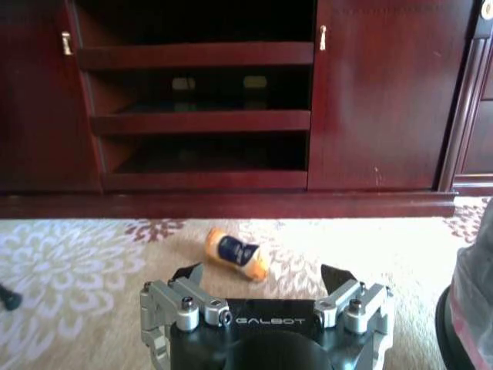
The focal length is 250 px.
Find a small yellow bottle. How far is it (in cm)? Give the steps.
Position in the image: (242, 256)
Opposite edges: (207, 238), (268, 268)
Span in the image = √((268 − 207)² + (268 − 238)²) = 68 px
True span ≈ 18.1 cm
Depth = focal length × true span / span in the image = 250 × 18.1 / 68 = 66.5 cm
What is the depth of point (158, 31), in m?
1.085
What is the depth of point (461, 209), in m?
0.893
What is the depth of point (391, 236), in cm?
77.4
